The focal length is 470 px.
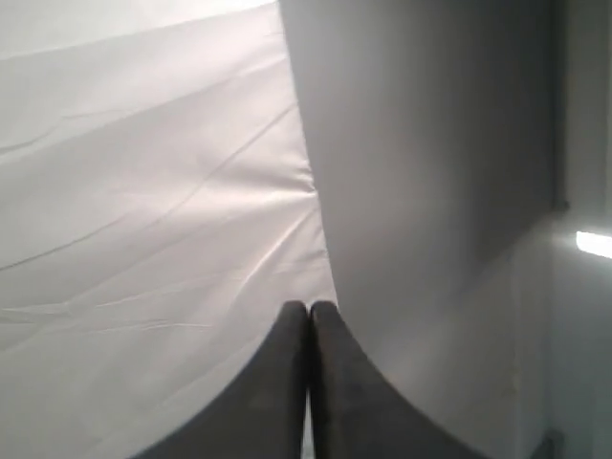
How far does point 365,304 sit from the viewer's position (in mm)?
1374

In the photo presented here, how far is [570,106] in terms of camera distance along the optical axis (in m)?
1.862

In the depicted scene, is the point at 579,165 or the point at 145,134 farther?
the point at 579,165

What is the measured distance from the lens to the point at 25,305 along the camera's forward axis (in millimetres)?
760

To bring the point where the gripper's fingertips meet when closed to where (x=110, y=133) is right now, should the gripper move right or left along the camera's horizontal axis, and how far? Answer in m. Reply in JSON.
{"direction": "left", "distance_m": 0.327}

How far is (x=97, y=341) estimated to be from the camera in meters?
0.841

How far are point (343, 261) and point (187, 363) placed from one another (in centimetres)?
49.6

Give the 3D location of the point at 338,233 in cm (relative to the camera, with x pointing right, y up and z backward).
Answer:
(8.8, -6.8, -124.0)

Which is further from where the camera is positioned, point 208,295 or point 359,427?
point 208,295

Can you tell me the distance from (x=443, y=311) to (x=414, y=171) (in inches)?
21.41

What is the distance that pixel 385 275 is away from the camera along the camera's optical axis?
4.602 ft

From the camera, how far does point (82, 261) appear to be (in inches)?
31.53

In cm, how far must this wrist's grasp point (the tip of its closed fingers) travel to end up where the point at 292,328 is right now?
2.3

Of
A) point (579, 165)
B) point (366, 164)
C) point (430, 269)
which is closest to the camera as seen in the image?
point (366, 164)

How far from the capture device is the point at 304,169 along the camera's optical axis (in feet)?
3.467

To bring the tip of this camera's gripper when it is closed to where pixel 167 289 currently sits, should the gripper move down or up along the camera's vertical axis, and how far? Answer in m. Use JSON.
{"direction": "down", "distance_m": 0.124}

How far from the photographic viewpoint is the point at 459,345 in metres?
1.743

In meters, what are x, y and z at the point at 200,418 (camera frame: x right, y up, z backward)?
(-0.015, -0.030, -0.067)

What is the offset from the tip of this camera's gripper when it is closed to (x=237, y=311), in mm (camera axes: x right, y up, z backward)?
(-146, -190, -892)

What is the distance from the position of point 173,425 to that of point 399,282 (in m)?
0.766

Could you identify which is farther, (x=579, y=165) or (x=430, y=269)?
(x=579, y=165)

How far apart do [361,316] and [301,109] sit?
2.087 ft

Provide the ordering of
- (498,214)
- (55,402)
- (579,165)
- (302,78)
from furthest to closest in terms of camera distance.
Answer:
(579,165), (498,214), (302,78), (55,402)

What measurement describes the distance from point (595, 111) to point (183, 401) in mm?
1748

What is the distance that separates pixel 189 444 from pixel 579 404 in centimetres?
277.8

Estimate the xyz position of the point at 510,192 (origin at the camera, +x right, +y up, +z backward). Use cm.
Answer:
(75.6, 5.6, -174.5)

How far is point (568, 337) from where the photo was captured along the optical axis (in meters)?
2.217
